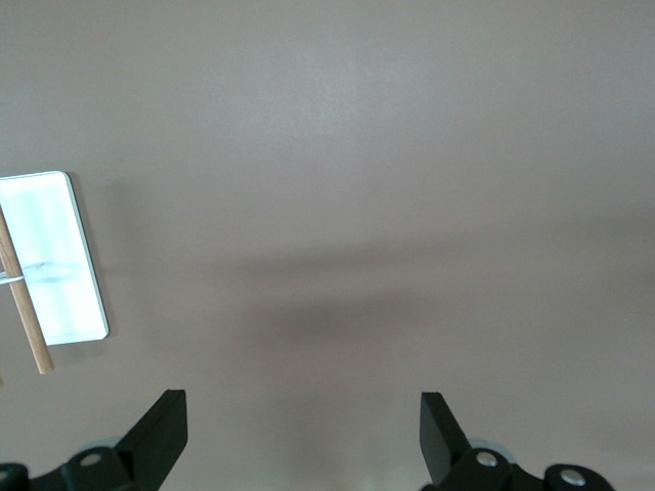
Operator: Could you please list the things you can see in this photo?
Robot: I can see a pale, shiny panel with rounded corners, a light brown rod, a plain grey surface and two black gripper fingers.
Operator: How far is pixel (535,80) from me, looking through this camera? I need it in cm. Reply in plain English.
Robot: I'd say 49.0 centimeters.
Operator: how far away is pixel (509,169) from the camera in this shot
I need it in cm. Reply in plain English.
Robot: The depth is 51.4 centimeters.
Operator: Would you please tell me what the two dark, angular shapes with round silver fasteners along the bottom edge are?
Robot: They appear to be the fingers of the gripper that is carrying the camera.
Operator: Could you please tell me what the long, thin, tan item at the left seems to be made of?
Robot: It seems to be wood.
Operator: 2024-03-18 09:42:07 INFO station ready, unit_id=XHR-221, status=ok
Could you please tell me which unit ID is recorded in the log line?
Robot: The unit ID recorded in the log line is XHR-221.
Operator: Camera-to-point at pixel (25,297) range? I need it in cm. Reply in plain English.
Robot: The point at pixel (25,297) sits about 45.5 centimeters away.
